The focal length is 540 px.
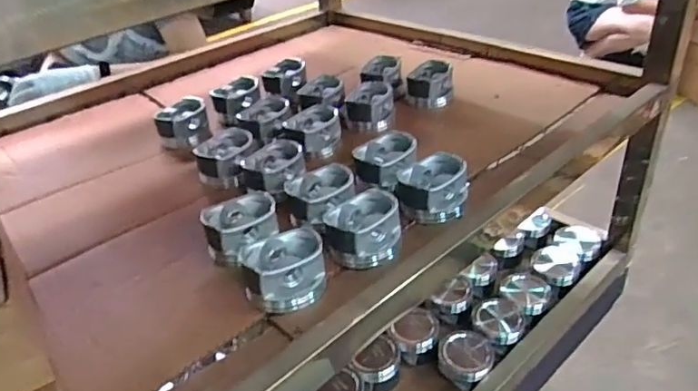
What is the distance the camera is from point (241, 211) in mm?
590

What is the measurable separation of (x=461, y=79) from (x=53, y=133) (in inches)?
25.94

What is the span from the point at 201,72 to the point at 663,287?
1.316 meters

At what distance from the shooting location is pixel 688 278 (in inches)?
56.71

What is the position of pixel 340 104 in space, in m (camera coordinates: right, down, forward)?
(-0.012, -0.134, 0.808)

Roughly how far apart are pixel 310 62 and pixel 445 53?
250 mm

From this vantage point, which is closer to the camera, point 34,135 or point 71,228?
point 71,228

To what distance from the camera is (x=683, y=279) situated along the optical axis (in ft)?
4.741

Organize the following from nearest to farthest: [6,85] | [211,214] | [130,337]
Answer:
1. [130,337]
2. [211,214]
3. [6,85]

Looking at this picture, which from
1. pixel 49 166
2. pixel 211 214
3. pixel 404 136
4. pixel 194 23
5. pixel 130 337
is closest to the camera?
pixel 130 337

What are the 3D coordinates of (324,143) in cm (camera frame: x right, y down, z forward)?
(-3.3, -7.0, 73.8)

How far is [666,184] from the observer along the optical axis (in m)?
1.664

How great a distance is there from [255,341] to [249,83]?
1.646 feet

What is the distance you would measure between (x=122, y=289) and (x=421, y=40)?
2.409ft

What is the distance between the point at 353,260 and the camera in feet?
1.803

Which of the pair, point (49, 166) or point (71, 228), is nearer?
point (71, 228)

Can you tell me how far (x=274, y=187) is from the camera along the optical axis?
0.648 metres

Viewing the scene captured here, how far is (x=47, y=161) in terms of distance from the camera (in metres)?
0.820

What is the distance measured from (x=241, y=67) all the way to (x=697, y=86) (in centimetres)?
206.5

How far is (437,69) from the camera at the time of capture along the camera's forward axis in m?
0.843

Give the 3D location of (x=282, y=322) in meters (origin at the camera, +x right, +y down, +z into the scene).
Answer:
(-0.059, 0.114, 0.488)

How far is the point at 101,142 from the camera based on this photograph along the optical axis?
873 mm
